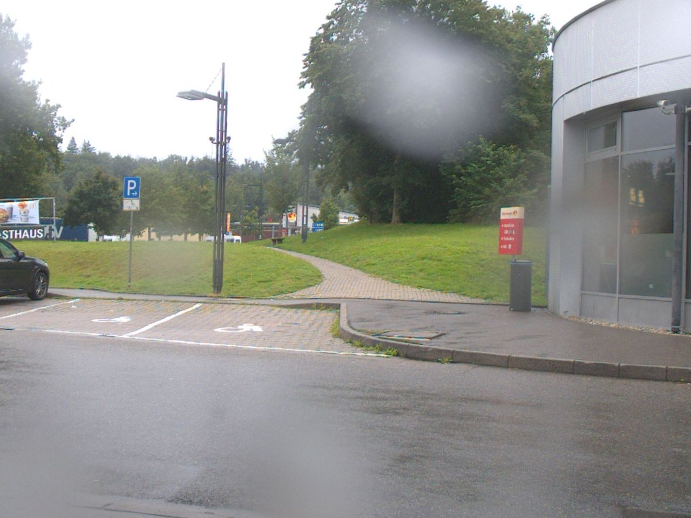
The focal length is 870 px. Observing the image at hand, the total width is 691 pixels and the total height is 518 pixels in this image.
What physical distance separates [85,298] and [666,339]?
592 inches

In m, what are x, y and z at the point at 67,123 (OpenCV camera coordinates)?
(-17.37, -8.08, 53.35)

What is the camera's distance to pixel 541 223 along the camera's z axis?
130 ft

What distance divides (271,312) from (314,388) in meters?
9.26

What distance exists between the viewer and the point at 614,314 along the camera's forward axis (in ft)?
52.4

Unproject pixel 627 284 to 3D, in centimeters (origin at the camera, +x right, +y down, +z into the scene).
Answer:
(496, 42, 1572)

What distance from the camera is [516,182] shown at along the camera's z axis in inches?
1607

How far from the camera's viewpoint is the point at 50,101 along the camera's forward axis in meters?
53.0

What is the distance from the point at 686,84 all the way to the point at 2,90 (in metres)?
45.0

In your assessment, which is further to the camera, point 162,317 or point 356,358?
point 162,317

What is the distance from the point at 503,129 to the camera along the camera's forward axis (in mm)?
43611

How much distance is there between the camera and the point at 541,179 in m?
41.2

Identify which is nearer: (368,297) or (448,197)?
(368,297)

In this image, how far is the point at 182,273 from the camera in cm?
2695

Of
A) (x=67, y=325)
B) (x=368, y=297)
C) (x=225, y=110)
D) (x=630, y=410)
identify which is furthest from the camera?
(x=225, y=110)

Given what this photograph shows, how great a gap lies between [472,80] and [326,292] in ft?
70.2

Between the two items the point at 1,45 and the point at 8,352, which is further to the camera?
the point at 1,45

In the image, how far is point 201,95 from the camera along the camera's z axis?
22.0 m

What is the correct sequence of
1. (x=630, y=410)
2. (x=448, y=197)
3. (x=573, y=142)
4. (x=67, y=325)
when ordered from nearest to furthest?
(x=630, y=410), (x=67, y=325), (x=573, y=142), (x=448, y=197)

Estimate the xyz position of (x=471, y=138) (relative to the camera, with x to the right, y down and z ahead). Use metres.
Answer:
(6.32, -5.76, 44.23)

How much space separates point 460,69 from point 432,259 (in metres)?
14.4

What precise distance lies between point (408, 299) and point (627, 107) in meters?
6.64

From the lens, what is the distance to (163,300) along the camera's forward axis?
21.3 metres
